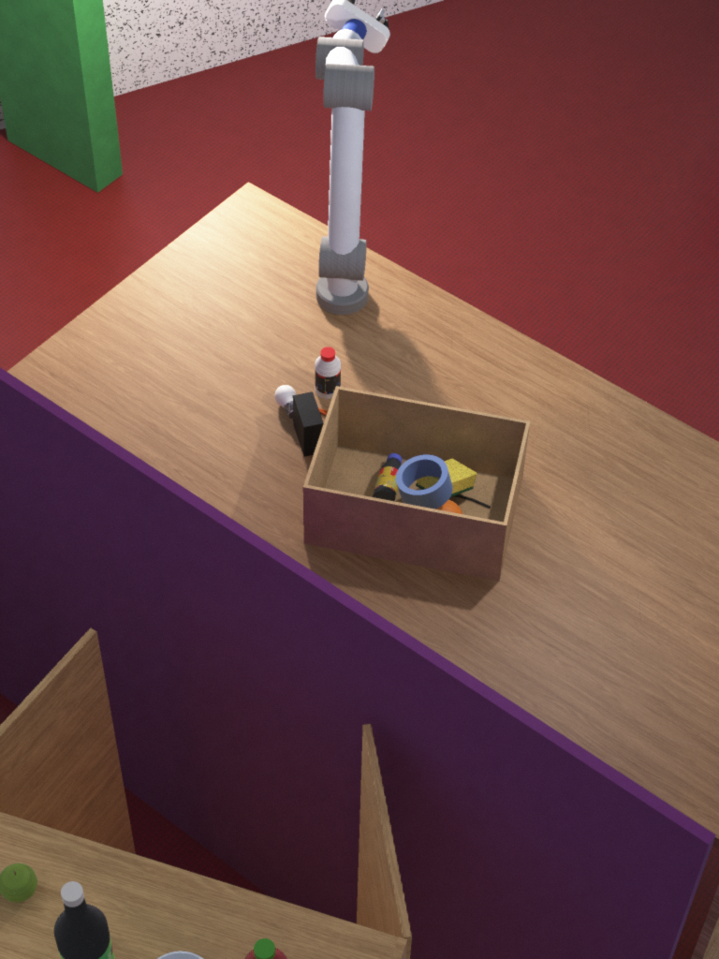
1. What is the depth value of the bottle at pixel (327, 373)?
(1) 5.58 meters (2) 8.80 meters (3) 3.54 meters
3
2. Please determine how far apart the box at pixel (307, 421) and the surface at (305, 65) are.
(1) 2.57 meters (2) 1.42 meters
1
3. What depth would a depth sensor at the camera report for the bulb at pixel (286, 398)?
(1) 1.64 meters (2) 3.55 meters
2
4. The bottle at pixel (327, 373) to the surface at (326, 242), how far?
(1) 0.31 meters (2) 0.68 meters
1
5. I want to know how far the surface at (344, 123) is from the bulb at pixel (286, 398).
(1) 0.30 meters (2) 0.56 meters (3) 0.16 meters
2
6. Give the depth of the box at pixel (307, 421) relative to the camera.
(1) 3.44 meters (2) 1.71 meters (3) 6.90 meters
1
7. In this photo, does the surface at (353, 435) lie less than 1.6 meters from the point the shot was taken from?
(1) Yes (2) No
2
